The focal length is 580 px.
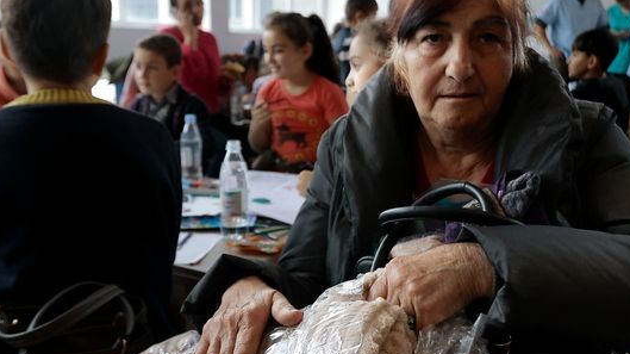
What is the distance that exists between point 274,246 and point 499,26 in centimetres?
82

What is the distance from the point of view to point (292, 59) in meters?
2.74

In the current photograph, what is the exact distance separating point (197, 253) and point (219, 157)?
3.72ft

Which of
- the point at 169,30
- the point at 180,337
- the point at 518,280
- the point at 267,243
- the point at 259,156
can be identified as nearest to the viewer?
the point at 518,280

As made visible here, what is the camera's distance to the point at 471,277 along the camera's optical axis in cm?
75

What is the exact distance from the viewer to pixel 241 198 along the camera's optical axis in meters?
1.72

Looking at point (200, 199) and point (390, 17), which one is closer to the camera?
point (390, 17)

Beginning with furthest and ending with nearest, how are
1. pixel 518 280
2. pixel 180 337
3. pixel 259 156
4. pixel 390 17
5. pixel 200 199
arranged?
1. pixel 259 156
2. pixel 200 199
3. pixel 390 17
4. pixel 180 337
5. pixel 518 280

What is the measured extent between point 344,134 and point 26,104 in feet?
2.13

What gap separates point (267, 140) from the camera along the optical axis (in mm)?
2748

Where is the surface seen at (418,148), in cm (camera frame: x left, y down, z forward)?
(-20, -6, 113)

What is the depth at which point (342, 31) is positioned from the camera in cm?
560

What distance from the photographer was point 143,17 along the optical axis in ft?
22.4

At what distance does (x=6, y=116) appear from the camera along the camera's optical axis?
1.13m

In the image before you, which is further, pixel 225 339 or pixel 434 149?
pixel 434 149

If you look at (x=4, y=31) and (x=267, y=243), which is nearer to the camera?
(x=4, y=31)

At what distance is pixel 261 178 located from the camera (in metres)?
2.24

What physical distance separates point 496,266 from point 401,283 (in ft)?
0.39

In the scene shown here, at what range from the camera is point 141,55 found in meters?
2.68

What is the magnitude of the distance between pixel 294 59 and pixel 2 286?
72.8 inches

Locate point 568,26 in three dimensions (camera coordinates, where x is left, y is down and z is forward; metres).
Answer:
(-2.88, -1.71, 6.63)

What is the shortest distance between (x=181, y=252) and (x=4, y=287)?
48 cm

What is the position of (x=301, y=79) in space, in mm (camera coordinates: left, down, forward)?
(64, -472, 2792)
